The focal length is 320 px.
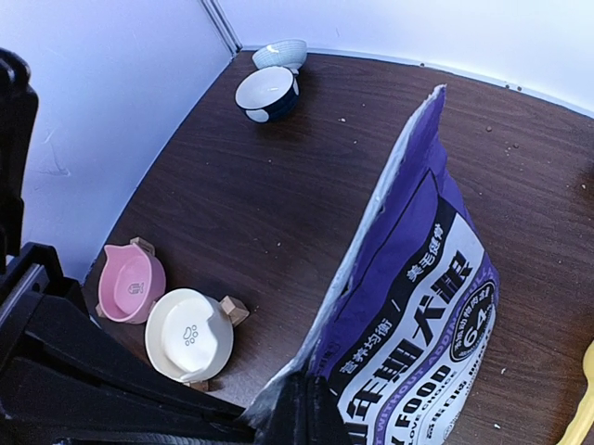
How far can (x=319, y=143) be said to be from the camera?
0.51 metres

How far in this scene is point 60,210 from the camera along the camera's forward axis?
511 millimetres

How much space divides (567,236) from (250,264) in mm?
459

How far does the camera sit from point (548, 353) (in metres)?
0.28

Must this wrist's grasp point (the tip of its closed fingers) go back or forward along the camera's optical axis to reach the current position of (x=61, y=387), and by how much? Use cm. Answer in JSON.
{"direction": "back", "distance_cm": 3.4}

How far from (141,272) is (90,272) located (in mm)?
205

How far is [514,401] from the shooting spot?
0.882ft

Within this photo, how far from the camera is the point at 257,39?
702 millimetres

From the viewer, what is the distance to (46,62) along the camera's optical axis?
389 millimetres

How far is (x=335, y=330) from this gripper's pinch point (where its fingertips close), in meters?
0.03

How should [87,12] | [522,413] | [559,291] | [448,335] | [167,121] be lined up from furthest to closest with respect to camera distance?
[167,121] → [87,12] → [559,291] → [522,413] → [448,335]

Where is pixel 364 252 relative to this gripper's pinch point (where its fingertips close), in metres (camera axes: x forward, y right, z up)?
(0.016, 0.020, 0.043)

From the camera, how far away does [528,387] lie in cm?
27.0

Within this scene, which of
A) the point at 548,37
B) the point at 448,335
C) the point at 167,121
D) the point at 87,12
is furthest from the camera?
the point at 167,121

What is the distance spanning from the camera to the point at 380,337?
136mm

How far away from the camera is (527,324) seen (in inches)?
11.92

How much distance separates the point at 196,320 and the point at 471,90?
58.3 centimetres

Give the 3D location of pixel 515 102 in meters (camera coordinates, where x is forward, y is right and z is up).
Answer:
(0.433, 0.372, 0.205)

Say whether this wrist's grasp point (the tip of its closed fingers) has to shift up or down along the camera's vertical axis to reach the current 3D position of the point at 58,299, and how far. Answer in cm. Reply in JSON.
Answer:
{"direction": "up", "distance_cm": 2.9}

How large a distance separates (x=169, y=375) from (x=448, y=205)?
0.40 meters

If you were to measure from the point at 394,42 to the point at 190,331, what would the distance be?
0.62m

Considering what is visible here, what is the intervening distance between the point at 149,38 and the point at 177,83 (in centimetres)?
13.6

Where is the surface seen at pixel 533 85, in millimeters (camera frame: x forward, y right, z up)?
(435, 428, 249)

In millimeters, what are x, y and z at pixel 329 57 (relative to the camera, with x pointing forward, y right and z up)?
(603, 60, 343)

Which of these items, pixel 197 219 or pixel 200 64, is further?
pixel 200 64

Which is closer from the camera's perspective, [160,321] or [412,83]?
[160,321]
